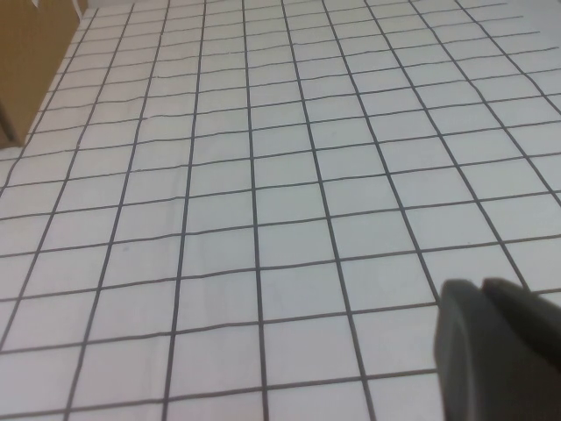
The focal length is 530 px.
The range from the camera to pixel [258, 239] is 13.0 in.
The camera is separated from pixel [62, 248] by 13.5 in.
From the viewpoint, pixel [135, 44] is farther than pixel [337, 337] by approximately 12.4 in.
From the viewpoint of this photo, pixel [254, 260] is 12.4 in away.
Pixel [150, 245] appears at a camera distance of 13.2 in.
